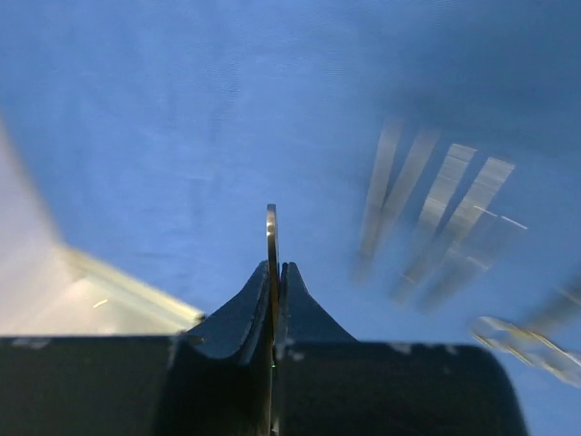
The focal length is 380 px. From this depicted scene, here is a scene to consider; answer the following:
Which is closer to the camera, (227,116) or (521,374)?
(227,116)

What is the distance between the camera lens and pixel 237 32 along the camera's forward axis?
7.15 inches

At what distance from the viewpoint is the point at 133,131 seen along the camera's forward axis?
263mm

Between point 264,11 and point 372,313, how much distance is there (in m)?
0.22

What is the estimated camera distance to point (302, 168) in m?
0.22

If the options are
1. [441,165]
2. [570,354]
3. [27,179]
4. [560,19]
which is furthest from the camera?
[27,179]

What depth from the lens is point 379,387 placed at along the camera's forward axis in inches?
1.18

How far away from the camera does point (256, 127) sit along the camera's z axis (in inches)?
8.47

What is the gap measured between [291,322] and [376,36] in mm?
127

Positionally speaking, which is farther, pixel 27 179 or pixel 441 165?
pixel 27 179

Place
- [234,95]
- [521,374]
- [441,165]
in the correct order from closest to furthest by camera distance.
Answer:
[441,165] < [234,95] < [521,374]

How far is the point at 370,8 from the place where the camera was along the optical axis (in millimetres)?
150

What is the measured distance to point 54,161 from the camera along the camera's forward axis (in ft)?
1.10

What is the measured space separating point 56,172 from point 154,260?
12.1 cm

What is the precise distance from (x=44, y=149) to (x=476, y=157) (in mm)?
342

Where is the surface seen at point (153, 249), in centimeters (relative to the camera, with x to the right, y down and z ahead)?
(-13.3, 3.1, 36.8)

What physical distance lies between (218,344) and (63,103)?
0.28m

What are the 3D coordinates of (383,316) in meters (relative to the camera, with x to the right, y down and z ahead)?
(0.071, 0.075, 0.283)

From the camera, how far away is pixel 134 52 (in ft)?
0.71

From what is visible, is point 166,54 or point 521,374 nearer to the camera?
point 166,54

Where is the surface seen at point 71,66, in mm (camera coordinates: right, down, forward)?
(-143, -99, 247)

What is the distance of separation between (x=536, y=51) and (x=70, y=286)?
1.871 feet

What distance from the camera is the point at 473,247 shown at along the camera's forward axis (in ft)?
0.68
